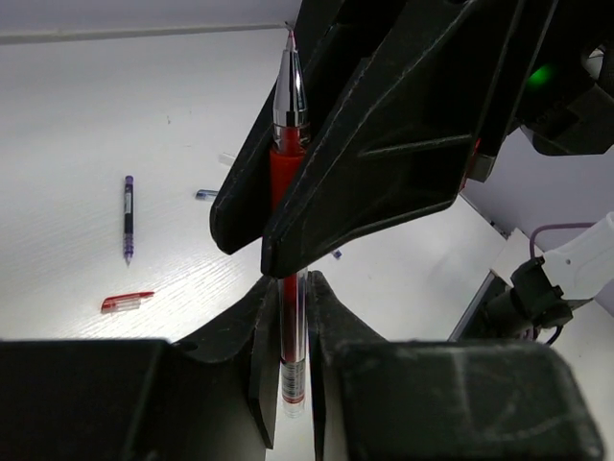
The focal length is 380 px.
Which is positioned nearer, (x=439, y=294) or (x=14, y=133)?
(x=14, y=133)

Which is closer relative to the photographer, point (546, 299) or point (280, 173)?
point (280, 173)

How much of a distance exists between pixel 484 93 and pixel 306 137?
0.174ft

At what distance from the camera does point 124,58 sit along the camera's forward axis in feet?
1.890

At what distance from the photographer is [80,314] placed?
35.3 cm

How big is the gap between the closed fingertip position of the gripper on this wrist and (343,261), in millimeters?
397

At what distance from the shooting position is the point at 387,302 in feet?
1.756

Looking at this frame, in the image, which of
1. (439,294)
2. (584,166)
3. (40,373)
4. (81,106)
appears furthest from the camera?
(584,166)

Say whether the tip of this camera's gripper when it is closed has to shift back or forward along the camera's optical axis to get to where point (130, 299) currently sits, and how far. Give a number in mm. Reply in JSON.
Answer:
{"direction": "forward", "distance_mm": 231}

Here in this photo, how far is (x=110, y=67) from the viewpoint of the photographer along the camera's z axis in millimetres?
552

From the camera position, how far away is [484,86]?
104mm

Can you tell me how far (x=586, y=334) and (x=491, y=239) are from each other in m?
0.243

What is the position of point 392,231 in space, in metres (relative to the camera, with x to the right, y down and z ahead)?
(0.139, -0.007, 0.627)

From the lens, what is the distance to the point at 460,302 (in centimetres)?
60.4

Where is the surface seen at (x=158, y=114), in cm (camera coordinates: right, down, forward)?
(-21.9, -17.6, 54.2)

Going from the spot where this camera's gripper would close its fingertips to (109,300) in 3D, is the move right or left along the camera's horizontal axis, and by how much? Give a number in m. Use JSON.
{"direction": "left", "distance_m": 0.193}

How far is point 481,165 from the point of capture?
133 millimetres

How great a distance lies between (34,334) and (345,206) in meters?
0.355

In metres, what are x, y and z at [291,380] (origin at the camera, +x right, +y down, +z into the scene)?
(-0.007, 0.051, 0.132)

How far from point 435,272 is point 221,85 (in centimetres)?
48.0

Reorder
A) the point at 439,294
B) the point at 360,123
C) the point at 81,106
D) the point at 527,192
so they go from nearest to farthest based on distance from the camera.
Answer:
the point at 360,123, the point at 81,106, the point at 439,294, the point at 527,192

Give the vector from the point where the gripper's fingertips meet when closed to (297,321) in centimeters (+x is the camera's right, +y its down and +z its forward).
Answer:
(0.2, 1.1, -2.8)

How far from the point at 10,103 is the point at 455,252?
27.05 inches

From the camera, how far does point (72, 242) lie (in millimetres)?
387

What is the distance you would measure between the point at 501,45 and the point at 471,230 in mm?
695

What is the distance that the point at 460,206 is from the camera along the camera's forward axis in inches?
30.20

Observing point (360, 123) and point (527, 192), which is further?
point (527, 192)
